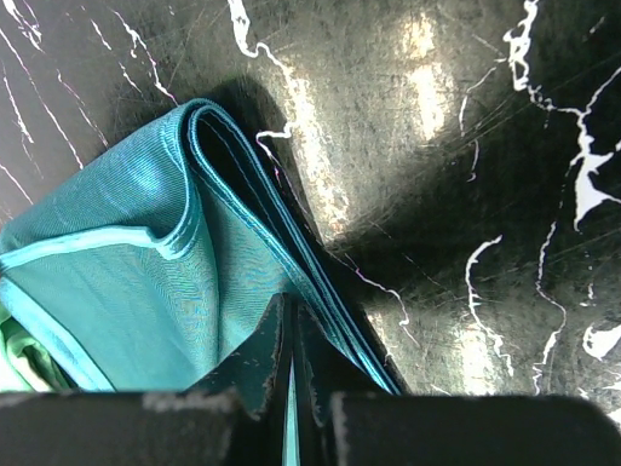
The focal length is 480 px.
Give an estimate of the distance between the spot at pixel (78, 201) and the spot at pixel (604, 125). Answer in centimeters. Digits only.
17.0

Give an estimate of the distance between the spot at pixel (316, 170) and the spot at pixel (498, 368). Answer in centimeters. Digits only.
6.7

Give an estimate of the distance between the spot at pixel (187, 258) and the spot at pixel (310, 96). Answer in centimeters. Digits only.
7.2

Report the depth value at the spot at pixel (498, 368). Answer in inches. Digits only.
4.6

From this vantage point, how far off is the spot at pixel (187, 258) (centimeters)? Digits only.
15.1

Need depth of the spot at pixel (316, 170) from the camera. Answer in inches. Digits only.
4.6

